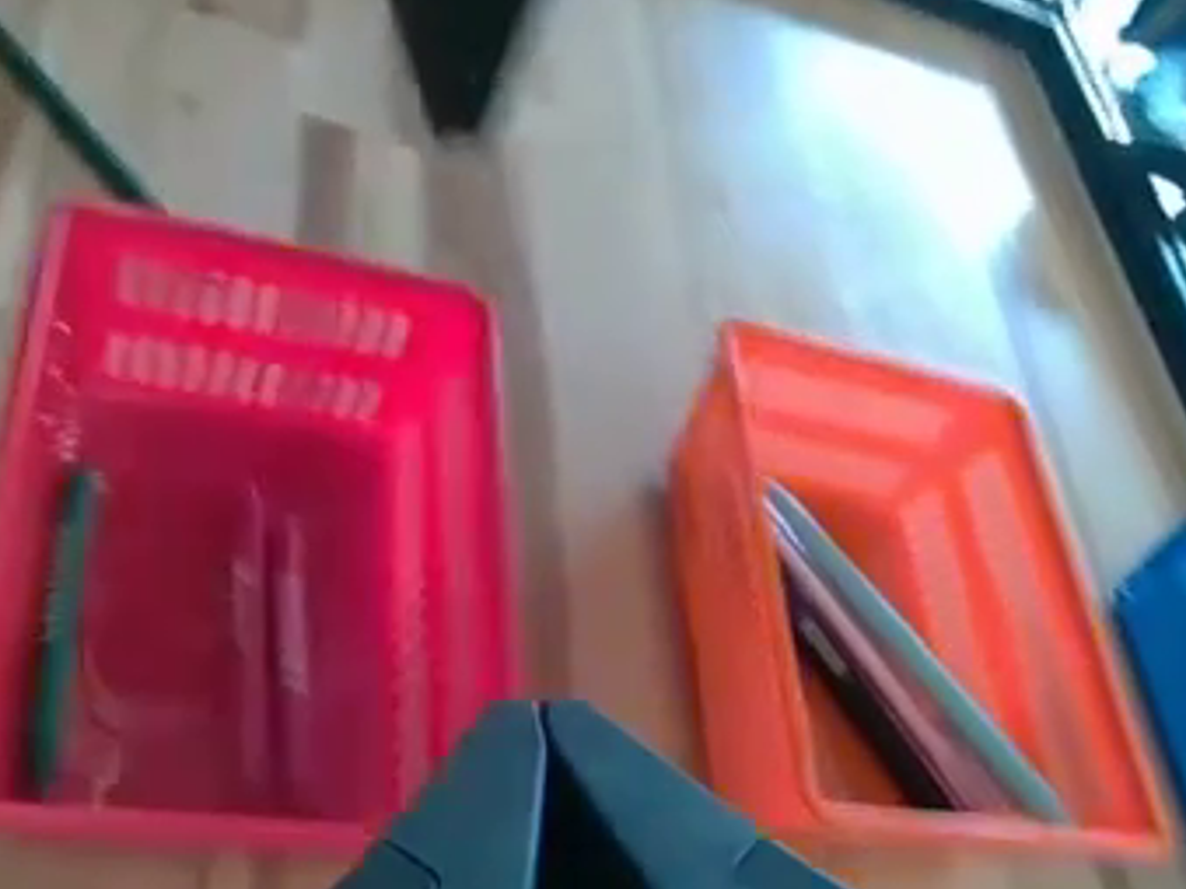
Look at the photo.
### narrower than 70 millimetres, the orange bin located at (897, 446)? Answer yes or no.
no

